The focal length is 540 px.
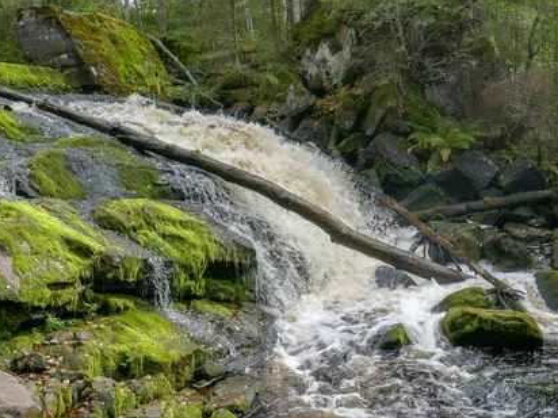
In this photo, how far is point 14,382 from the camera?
4372 mm

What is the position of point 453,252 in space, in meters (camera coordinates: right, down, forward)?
(3.24, 0.81, 9.86)

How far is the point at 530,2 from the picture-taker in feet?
48.1

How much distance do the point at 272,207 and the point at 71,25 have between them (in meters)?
11.7

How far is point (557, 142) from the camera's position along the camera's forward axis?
13.7m

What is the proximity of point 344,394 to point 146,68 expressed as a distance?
56.5 ft

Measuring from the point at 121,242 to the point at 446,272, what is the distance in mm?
5555

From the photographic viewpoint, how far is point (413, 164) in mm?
14533

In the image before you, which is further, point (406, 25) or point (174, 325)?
point (406, 25)

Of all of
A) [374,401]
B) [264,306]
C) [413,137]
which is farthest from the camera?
[413,137]

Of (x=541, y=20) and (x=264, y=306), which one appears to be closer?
(x=264, y=306)

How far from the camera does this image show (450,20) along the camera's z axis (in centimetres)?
1573

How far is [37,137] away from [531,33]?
13.2m

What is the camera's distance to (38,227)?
21.1ft

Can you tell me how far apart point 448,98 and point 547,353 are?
33.8 ft

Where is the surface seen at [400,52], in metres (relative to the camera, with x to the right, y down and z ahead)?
(3.52, -4.56, 15.45)

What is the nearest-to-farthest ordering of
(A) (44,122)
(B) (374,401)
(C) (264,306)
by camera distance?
(B) (374,401)
(C) (264,306)
(A) (44,122)

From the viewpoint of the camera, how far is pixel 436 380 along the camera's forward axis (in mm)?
6456

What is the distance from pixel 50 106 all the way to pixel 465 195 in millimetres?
10355

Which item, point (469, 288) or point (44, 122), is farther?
point (44, 122)

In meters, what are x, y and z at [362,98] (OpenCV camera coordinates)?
(2.54, -3.38, 16.29)

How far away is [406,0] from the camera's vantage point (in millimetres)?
14145

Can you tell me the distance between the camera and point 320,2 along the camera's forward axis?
19.9 meters
